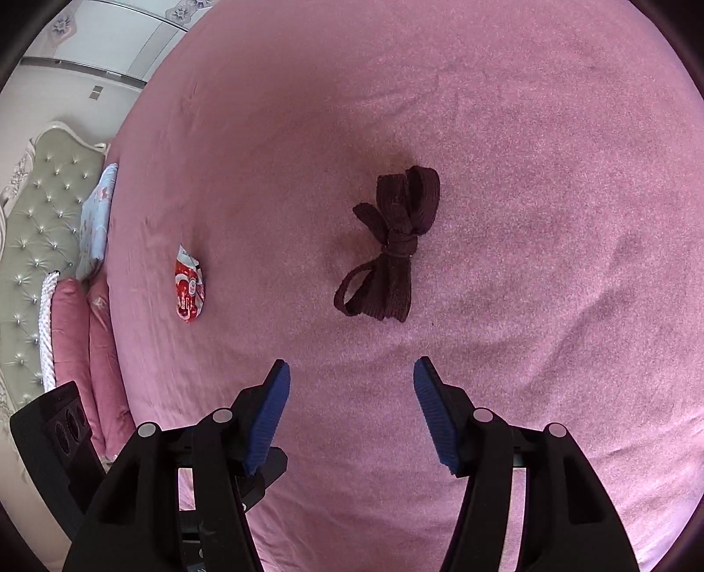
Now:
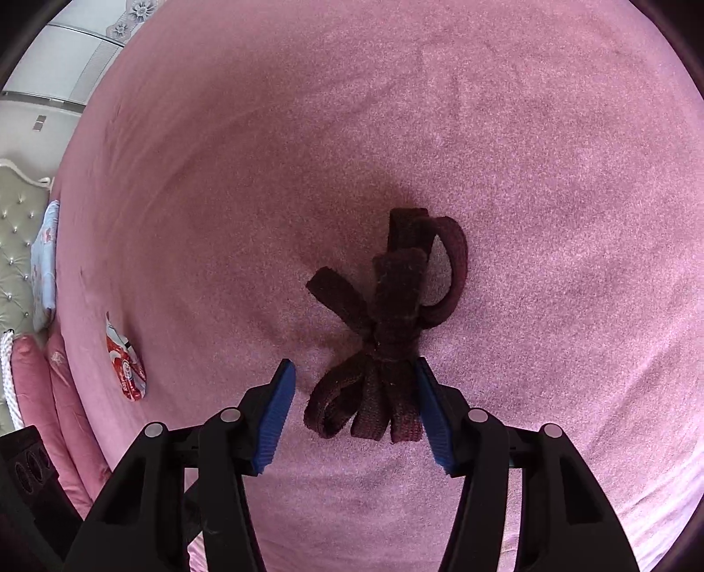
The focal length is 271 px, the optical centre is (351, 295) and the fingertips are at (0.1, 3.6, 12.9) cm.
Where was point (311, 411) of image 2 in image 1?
[339, 297]
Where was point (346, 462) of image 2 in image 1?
[360, 347]
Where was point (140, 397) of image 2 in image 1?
[195, 315]
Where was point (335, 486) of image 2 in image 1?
[349, 372]
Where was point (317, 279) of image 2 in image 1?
[358, 208]
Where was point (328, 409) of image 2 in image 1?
[351, 297]
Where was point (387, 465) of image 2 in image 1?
[391, 350]
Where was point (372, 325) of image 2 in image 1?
[386, 231]
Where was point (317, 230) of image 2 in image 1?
[363, 182]
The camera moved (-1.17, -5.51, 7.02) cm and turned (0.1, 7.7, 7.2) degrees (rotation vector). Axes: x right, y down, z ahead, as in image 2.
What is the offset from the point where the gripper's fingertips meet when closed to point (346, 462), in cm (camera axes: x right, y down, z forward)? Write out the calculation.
In image 1: (360, 347)
Lens distortion: too large to triangulate
Estimated depth ≈ 13.3 cm
Right of the camera ≈ -0.3 cm
Down from the camera ≈ 9.5 cm
From the fingertips = (right, down, depth) − fingertips = (-0.3, 9.5, 13.3) − (0.1, 3.6, 12.9) = (-0.4, 5.9, 0.4) cm
Is that point where the fingertips would close? no
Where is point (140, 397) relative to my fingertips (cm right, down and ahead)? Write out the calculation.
In image 1: (195, 315)
Lens distortion: too large to triangulate
Estimated depth ≈ 20.5 cm
Right of the camera ≈ -22.2 cm
Down from the camera ≈ 10.8 cm
From the fingertips = (right, down, depth) − fingertips = (-22.2, 10.8, 20.5) − (0.1, 3.6, 12.9) = (-22.3, 7.2, 7.6) cm
Is that point where the fingertips would close? no
